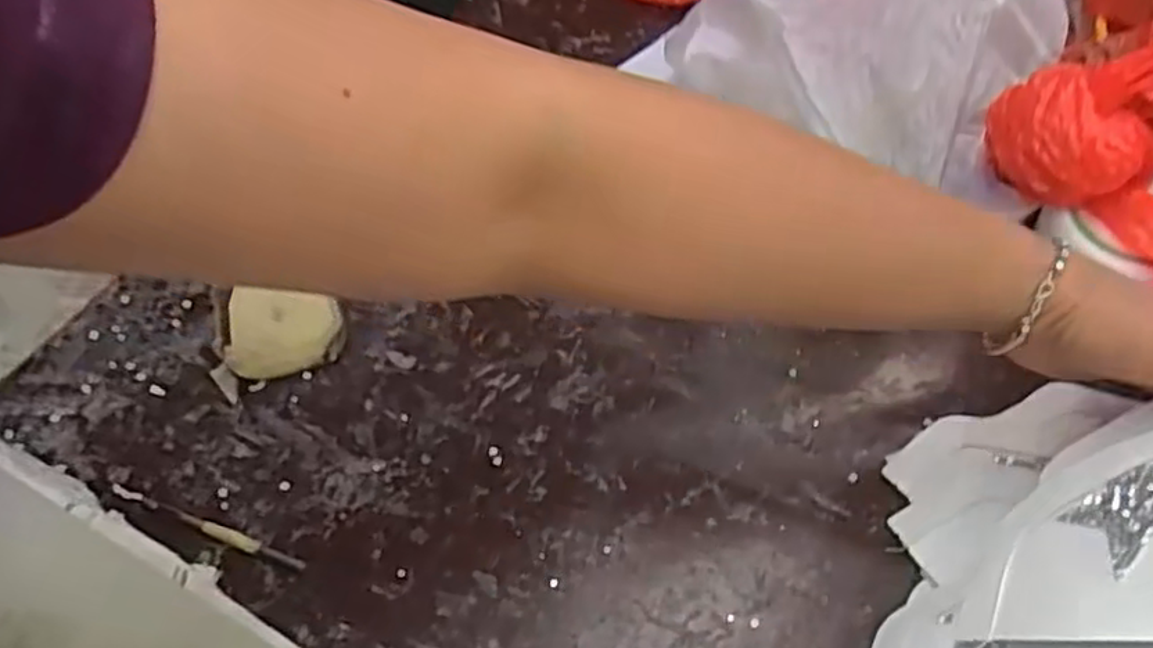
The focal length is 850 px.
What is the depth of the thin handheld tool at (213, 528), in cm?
42.8
